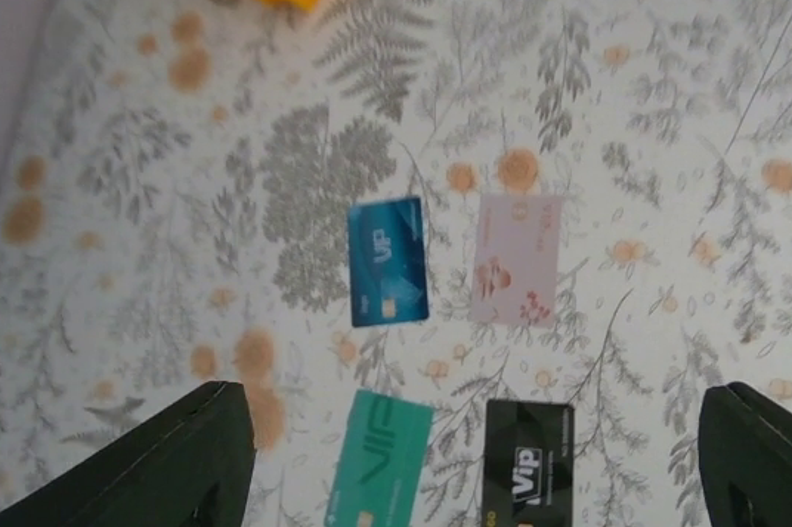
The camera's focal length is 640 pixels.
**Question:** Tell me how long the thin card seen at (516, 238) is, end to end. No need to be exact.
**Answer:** 8 centimetres

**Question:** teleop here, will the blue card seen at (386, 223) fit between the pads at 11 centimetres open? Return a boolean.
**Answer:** True

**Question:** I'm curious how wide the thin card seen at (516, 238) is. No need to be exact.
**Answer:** 5 centimetres

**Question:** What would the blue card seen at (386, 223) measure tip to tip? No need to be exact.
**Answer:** 8 centimetres

